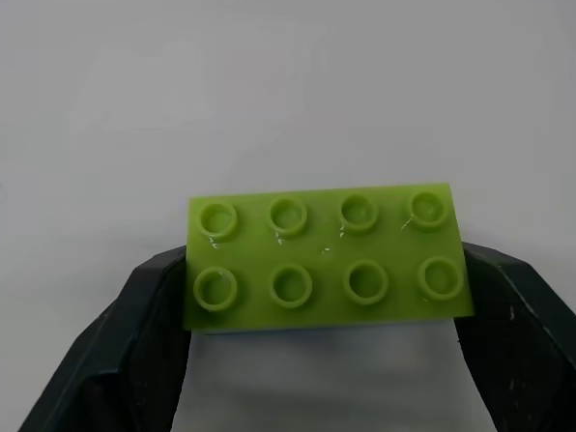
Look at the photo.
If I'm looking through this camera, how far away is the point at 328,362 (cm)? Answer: Looks like 9cm.
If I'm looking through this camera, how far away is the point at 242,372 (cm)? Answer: Looks like 9cm.
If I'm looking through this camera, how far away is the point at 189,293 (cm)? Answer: Looks like 8cm.
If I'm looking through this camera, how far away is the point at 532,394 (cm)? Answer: Looks like 6cm.
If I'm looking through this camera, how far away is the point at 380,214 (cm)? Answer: Looks like 9cm.
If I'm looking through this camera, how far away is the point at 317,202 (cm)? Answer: Looks like 9cm.
